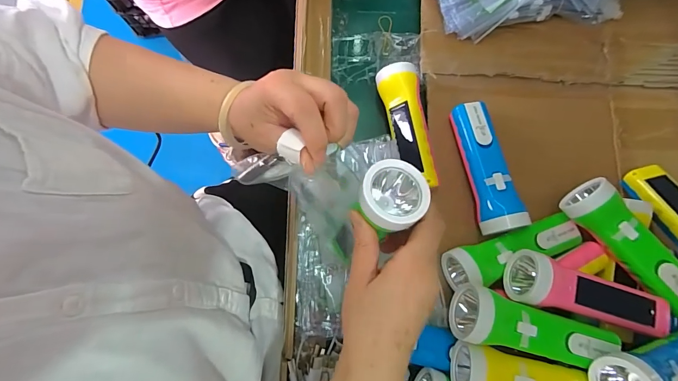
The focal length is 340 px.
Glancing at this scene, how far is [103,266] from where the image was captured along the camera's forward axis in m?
0.224

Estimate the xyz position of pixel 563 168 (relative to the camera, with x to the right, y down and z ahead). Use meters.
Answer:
(0.302, -0.030, 0.463)

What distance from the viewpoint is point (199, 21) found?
680mm

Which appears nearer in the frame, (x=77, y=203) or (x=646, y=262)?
(x=77, y=203)

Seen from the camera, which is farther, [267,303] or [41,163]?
[267,303]

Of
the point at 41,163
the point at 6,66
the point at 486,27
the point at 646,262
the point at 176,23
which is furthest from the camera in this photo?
the point at 176,23

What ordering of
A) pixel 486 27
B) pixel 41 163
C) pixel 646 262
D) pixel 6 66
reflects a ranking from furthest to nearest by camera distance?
pixel 486 27
pixel 646 262
pixel 6 66
pixel 41 163

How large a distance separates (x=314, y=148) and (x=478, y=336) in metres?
0.230

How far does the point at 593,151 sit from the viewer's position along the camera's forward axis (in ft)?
1.493

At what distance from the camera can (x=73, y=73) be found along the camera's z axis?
30.7cm

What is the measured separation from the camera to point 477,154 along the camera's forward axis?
0.409 metres

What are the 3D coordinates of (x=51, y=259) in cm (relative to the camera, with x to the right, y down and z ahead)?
(-16.6, 4.0, 20.0)

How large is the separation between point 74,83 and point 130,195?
0.134 meters

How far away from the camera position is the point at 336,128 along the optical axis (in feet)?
0.851

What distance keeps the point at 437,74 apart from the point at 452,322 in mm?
318

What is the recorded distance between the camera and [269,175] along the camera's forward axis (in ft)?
1.020

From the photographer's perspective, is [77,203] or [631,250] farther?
[631,250]

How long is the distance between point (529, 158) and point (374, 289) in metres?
0.338

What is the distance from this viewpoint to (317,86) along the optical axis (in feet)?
0.852

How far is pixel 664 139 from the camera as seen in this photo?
0.457 meters

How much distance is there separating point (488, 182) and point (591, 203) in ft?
0.342

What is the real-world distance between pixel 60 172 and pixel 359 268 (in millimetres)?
218

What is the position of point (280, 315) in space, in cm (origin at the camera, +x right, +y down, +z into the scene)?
(-7.6, 16.3, 45.1)
